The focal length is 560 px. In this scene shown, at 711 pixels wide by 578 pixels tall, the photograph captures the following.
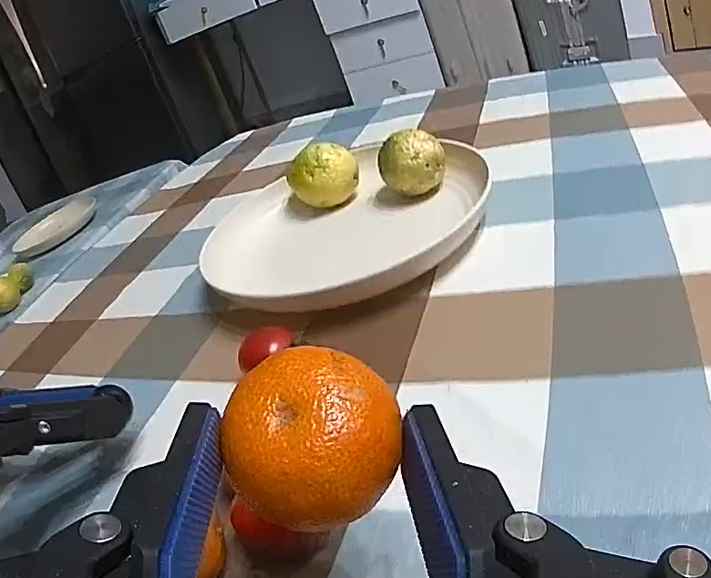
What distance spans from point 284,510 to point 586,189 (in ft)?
0.961

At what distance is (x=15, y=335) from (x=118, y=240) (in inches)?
6.05

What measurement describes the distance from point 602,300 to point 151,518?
222 millimetres

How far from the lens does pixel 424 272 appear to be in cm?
30.9

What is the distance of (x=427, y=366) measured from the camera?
246mm

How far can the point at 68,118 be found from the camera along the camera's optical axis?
2334 millimetres

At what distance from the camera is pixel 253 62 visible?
2.332m

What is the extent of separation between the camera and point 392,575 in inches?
6.50

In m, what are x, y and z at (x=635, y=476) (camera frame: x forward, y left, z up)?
(0.164, -0.095, -0.062)

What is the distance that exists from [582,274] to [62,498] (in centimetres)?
28.2

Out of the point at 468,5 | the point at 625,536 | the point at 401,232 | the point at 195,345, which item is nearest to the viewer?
the point at 625,536

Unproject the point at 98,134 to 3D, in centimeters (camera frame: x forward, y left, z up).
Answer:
(228.8, 115.7, 70.7)

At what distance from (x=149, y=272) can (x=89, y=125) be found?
7.290 ft

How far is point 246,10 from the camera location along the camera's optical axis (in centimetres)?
178.9

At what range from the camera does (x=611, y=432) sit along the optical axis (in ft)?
0.600

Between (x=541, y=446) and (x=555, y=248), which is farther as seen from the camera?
(x=555, y=248)

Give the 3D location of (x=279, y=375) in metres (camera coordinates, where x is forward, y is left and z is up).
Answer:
(0.118, 0.016, -0.018)

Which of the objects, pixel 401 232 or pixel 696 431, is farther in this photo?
pixel 401 232

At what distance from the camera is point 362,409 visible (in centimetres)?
11.4

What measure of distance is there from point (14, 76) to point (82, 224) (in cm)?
197.2

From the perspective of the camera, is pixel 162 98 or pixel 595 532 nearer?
pixel 595 532

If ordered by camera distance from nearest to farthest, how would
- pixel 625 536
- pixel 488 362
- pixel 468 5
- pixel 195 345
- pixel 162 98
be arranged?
pixel 625 536 < pixel 488 362 < pixel 195 345 < pixel 468 5 < pixel 162 98

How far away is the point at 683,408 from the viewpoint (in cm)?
17.8
